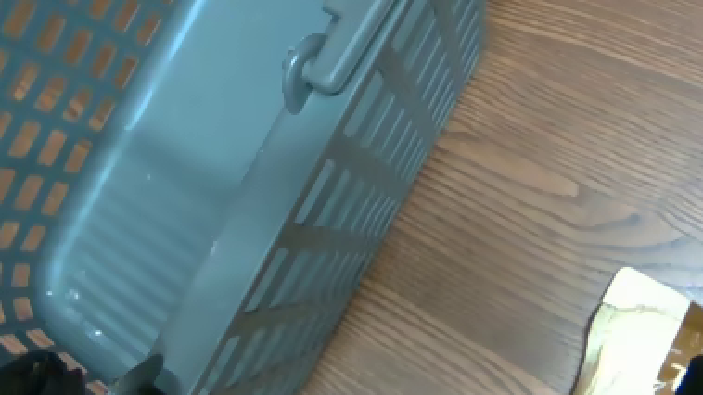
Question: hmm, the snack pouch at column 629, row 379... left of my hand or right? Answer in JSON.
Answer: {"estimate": "right"}

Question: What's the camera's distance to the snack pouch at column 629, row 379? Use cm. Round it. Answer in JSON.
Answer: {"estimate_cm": 34}

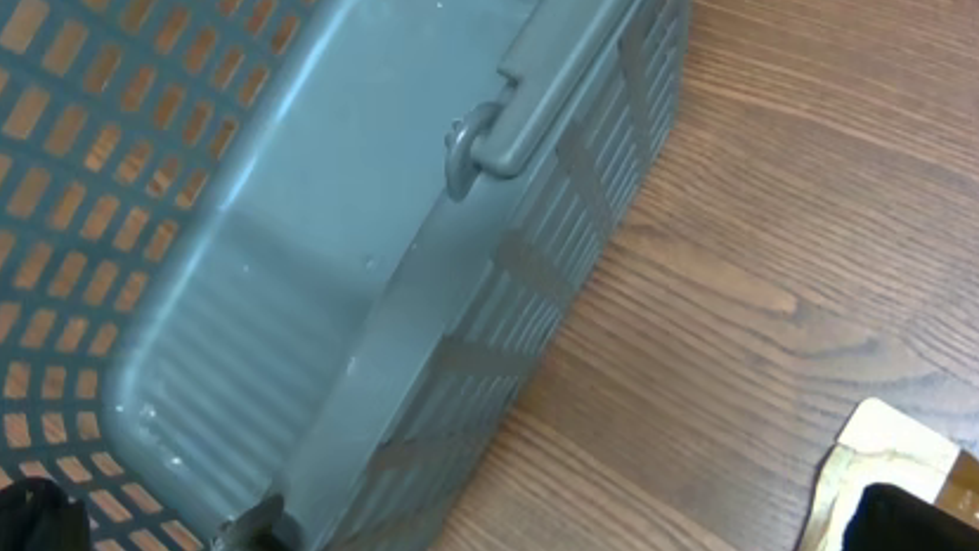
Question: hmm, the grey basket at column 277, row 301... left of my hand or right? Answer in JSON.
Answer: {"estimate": "left"}

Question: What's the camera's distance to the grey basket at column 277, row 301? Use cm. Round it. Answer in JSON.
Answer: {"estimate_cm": 46}

